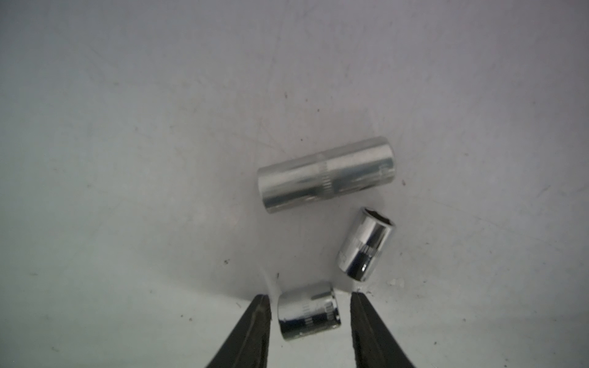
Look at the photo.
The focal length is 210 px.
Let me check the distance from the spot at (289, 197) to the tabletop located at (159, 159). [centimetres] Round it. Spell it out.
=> Five centimetres
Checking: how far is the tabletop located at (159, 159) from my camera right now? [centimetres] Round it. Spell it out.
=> Eight centimetres
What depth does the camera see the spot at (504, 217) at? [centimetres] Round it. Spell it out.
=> Nine centimetres
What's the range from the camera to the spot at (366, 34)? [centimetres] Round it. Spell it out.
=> Seven centimetres
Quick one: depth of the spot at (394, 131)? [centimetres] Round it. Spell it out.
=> Eight centimetres
